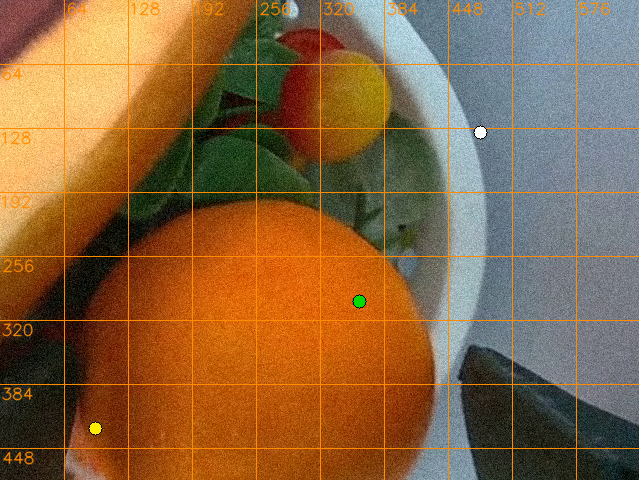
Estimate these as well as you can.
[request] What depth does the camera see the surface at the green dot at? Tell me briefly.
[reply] The surface at the green dot sits about 13.3cm away.
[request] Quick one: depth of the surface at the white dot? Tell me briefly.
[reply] I'd say 20.0cm.
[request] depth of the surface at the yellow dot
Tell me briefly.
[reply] Estimated at 13.4cm.
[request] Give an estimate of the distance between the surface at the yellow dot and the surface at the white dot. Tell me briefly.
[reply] Just about 12.8cm.
